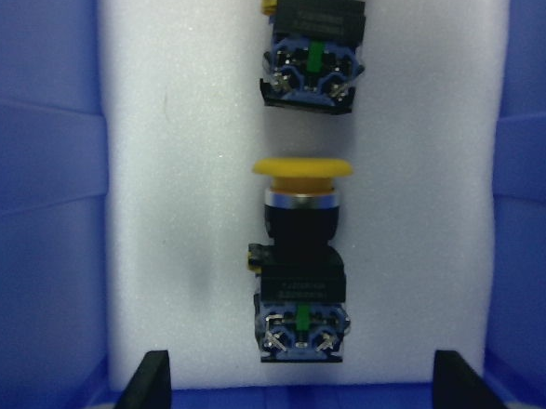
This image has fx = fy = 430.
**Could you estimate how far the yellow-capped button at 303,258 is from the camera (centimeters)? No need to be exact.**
16

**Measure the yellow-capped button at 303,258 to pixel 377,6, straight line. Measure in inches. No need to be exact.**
4

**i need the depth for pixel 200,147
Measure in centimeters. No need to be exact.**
19

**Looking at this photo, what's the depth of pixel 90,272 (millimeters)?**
176

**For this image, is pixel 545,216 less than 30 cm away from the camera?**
yep

